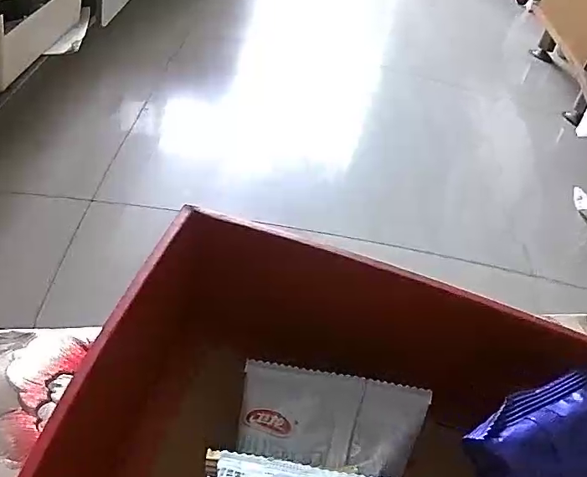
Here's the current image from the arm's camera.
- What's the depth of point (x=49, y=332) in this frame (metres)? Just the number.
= 0.262
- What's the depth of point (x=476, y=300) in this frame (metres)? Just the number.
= 0.223
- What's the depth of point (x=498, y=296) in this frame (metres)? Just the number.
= 0.755
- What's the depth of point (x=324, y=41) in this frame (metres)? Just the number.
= 1.275
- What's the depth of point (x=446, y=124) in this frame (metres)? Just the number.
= 1.086
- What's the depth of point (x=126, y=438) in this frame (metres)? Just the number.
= 0.213
